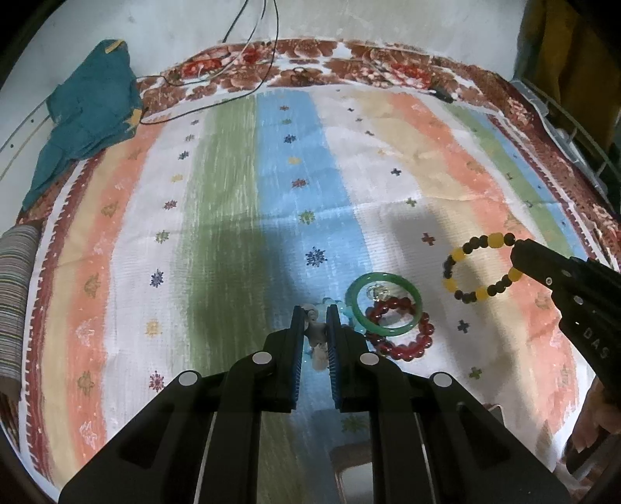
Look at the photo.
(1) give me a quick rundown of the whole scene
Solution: A bed covered with a striped, snowflake-patterned sheet has some bracelets and a green ring on it. One black gripper reaches in from the bottom, and another at the right holds a black and yellow beaded bracelet. A teal cloth and a striped cushion are on the left, with dark cables at the back.
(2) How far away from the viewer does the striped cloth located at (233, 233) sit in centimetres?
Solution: Its depth is about 27.1 centimetres.
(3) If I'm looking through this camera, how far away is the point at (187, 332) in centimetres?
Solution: 20.7 centimetres from the camera.
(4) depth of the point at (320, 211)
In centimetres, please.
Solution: Around 28.9 centimetres.
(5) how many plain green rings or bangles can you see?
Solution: There is one green ring.
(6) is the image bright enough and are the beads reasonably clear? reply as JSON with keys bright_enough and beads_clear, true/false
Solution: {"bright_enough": true, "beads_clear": true}
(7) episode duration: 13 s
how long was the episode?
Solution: 13 s
